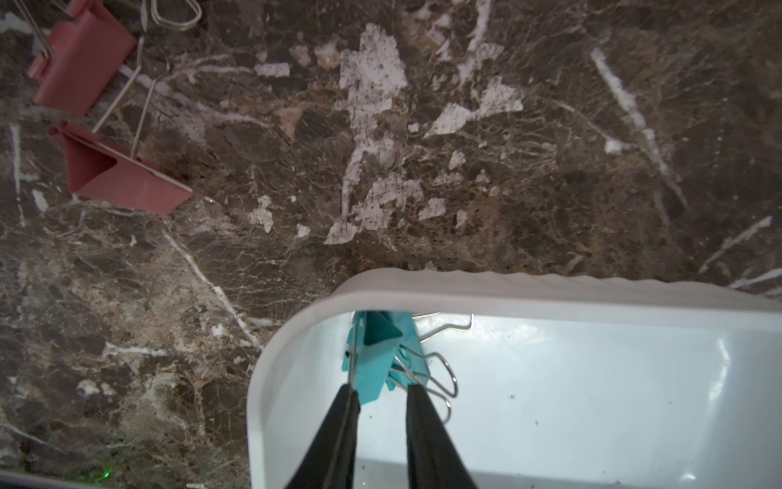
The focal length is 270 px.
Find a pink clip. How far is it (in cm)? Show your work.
Position in the image: (110, 177)
Edges: (101, 200), (126, 151)
Span in pixels = sqrt((126 - 101)**2 + (200 - 151)**2) = 55 px
Actual span ~ 2.3 cm
Depth = focal length * actual span / span in pixels = 270 * 2.3 / 55 = 11.3 cm
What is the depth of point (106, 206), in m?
0.16
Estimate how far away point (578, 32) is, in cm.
12.4
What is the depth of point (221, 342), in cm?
17.1
